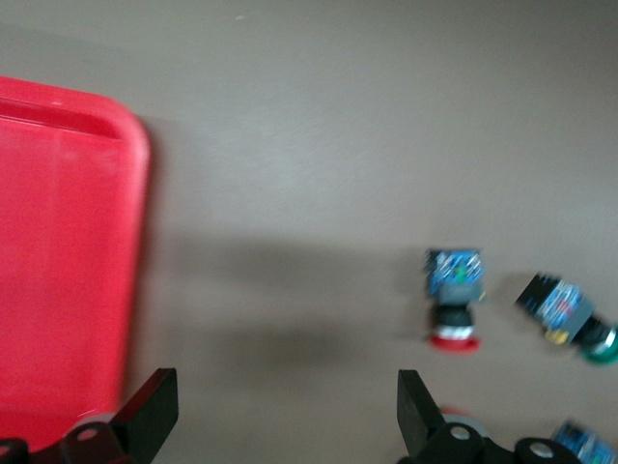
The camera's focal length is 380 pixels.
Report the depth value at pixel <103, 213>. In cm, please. 28.3cm
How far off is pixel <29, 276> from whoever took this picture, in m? 0.283m
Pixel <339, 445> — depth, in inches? 12.4in
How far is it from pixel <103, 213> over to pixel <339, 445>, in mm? 268mm
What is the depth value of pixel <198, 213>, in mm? 289mm
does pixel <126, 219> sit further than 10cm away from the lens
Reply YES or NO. YES
